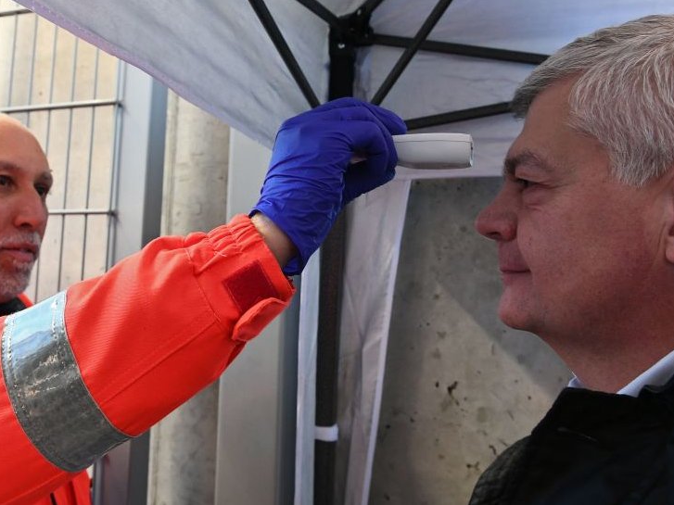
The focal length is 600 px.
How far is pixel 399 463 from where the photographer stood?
221 cm

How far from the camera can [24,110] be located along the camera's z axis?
2.52 m

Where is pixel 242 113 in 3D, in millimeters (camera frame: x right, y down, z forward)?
(-209, -307, 1307)

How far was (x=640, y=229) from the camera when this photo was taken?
819 mm

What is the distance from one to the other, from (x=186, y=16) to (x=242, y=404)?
144 centimetres

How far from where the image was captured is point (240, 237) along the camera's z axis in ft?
2.69

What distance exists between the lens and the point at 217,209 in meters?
2.37

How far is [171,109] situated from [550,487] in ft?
6.73

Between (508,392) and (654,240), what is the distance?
55.7 inches

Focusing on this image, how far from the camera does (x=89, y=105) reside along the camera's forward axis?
7.74 feet

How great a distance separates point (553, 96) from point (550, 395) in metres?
1.40

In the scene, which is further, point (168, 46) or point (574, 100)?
point (168, 46)

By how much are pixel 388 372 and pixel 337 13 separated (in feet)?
4.16

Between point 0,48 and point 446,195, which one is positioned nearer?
point 446,195

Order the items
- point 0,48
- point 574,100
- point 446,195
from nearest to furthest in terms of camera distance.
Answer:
point 574,100 < point 446,195 < point 0,48

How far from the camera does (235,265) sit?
794mm

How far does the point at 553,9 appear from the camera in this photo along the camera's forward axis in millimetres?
1641

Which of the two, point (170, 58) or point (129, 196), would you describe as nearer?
point (170, 58)

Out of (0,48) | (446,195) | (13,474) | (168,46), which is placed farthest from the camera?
(0,48)

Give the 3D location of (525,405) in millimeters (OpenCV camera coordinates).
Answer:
(643, 525, 2100)

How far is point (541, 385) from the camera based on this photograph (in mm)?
2088

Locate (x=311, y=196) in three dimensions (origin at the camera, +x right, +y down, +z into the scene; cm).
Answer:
(-4, -9, 95)

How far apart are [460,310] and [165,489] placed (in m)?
1.37
